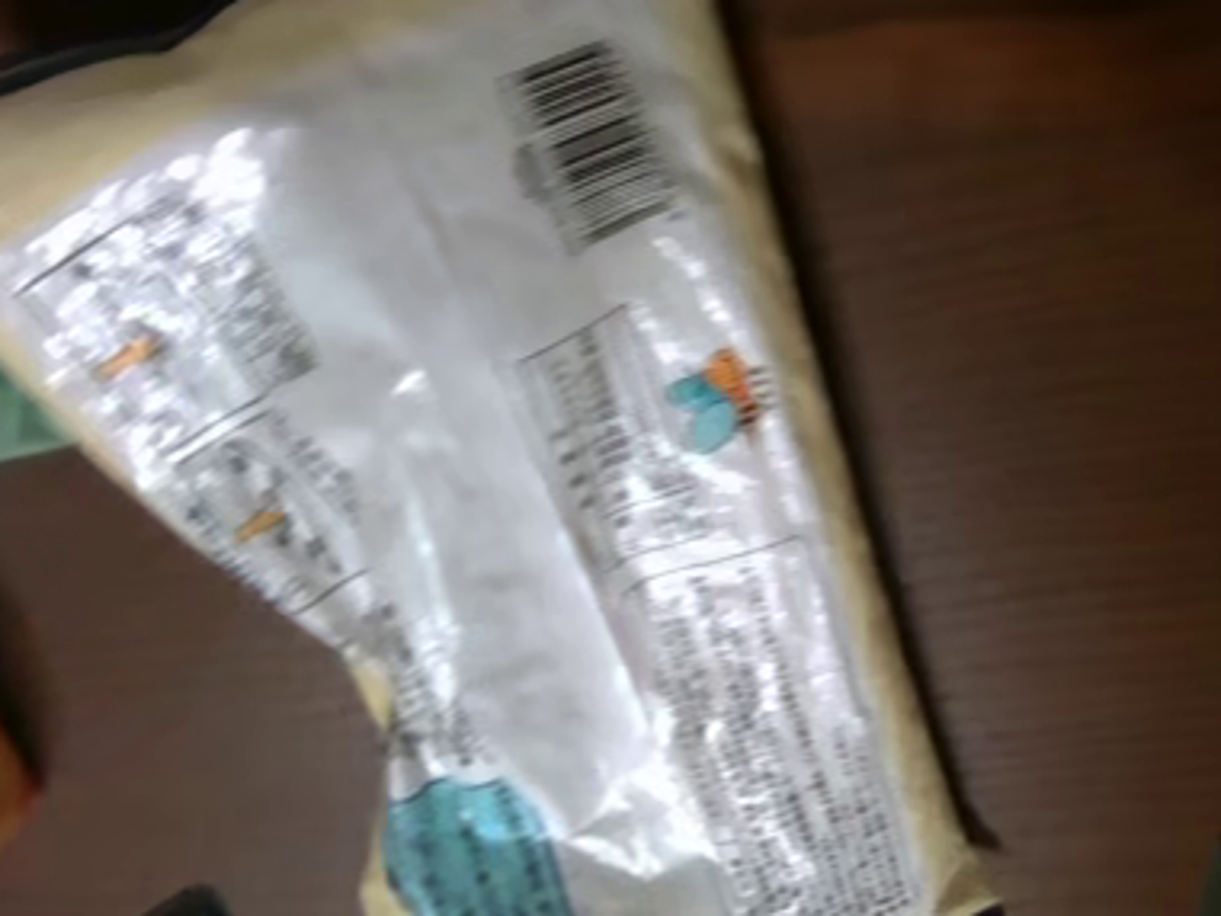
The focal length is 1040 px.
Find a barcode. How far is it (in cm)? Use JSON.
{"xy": [591, 142], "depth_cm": 14.5}
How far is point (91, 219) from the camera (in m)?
0.142
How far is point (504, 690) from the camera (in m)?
0.173
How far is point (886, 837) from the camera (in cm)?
19.7
